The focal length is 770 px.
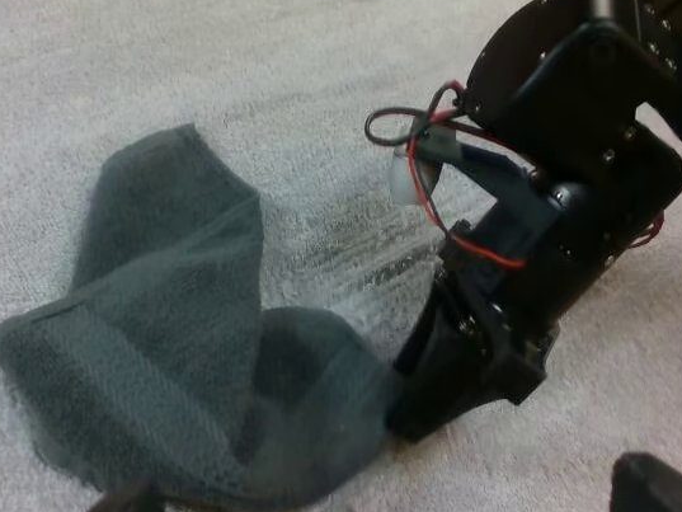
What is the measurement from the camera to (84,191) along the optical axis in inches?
15.25

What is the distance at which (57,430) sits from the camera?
1.030 ft

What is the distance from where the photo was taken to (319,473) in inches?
12.99

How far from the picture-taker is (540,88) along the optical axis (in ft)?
0.80

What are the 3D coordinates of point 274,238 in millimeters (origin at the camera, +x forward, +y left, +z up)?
(408, 35, 9)

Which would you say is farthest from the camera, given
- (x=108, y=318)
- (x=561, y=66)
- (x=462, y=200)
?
(x=462, y=200)

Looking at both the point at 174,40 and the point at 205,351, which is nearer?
the point at 205,351

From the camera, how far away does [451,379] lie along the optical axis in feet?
0.99

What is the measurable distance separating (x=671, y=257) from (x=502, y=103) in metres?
0.27

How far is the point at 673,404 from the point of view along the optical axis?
1.334 feet

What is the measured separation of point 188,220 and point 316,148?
0.10m

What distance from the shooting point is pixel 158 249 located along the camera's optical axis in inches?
14.55

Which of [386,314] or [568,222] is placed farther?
[386,314]

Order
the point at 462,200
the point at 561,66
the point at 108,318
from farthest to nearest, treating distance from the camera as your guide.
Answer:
the point at 462,200, the point at 108,318, the point at 561,66

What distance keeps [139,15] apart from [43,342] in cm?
23.6

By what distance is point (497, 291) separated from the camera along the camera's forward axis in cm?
28.4

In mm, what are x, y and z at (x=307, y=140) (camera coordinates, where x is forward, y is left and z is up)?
(455, 19, 67)

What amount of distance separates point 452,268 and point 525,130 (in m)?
0.07

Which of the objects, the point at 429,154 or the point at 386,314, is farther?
the point at 386,314

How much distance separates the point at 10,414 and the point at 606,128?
10.00 inches

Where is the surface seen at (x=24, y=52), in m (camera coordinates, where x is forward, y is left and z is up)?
(0.429, 0.171, 0.110)

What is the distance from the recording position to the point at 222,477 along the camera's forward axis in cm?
31.0

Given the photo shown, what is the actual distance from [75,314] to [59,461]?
61mm
